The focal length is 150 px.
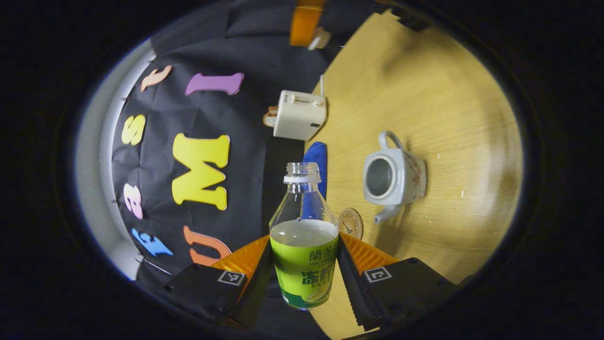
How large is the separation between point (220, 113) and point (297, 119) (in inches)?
15.33

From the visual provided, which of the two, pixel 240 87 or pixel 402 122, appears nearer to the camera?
pixel 402 122

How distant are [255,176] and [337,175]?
1.195 ft

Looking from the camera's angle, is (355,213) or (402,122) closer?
(402,122)

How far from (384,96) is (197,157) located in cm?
67.4

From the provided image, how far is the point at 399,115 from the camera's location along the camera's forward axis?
16.6cm

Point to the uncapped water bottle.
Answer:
[304, 245]

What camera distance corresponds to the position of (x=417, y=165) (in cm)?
11.0

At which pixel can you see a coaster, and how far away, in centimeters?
[351,222], 24.2 centimeters

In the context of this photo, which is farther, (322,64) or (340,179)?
(322,64)

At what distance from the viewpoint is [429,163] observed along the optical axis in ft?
0.393

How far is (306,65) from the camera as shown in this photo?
1.724 ft

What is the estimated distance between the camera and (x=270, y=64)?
19.81 inches

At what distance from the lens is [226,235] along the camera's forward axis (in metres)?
0.565

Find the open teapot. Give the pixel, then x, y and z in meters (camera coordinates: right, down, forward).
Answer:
(394, 177), at (0.075, 0.004, 0.106)

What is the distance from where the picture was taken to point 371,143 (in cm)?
22.9

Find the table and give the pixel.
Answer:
(448, 104)

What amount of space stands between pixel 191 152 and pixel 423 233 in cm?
75.2

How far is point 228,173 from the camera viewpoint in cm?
56.0

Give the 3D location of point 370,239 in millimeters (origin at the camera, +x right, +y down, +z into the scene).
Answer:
(103, 113, 190)

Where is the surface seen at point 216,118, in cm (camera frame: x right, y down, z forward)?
(-37.2, -27.1, 54.3)
